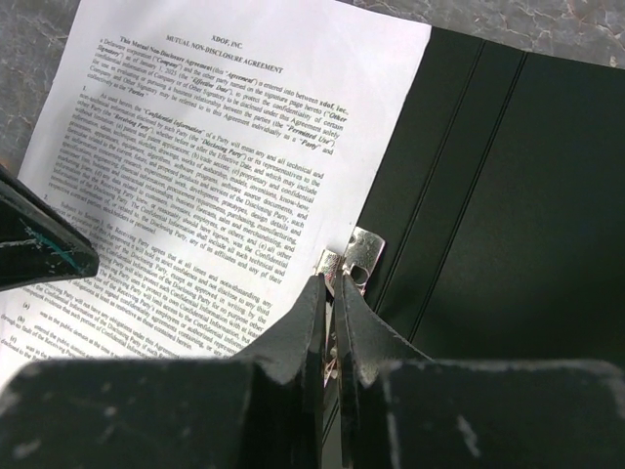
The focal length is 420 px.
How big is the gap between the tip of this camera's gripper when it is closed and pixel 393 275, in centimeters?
5.7

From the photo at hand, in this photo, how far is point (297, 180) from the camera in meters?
0.215

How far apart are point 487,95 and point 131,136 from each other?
19.4cm

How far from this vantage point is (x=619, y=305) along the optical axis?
16.5 cm

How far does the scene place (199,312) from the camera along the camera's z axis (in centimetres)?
22.7

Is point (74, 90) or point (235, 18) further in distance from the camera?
point (74, 90)

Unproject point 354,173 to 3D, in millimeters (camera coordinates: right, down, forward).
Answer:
(21, -30, 206)

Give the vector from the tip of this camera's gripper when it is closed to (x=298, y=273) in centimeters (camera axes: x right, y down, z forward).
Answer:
(-1.4, 0.2, 6.2)

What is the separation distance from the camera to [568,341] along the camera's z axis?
6.71 inches

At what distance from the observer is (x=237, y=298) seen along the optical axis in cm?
22.0

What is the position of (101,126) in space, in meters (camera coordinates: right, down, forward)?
(-0.124, -0.064, 0.255)

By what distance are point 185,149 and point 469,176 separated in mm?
151

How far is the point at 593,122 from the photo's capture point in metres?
0.173

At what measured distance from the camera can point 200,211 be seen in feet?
0.759

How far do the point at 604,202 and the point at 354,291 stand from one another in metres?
0.124

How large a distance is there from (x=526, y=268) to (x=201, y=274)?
0.160 metres

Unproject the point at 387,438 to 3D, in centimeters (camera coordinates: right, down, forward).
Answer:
(0.6, 1.6, 3.3)

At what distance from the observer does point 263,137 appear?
22.1 centimetres

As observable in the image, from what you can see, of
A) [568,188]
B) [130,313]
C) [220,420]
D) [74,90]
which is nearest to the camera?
[220,420]

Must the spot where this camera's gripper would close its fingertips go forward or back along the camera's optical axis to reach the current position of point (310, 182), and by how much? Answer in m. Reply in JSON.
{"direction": "forward", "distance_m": 0.063}

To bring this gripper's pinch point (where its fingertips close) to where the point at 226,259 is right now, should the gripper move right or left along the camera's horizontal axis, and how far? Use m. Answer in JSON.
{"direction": "left", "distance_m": 0.052}

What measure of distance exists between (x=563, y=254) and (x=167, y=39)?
0.772ft

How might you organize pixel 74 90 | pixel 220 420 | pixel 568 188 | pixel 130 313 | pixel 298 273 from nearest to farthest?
pixel 220 420 → pixel 568 188 → pixel 298 273 → pixel 130 313 → pixel 74 90

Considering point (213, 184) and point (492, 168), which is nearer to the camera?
point (492, 168)

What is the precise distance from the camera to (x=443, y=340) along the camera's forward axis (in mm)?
187

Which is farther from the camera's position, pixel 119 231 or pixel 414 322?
pixel 119 231

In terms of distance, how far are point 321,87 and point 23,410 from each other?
0.203 metres
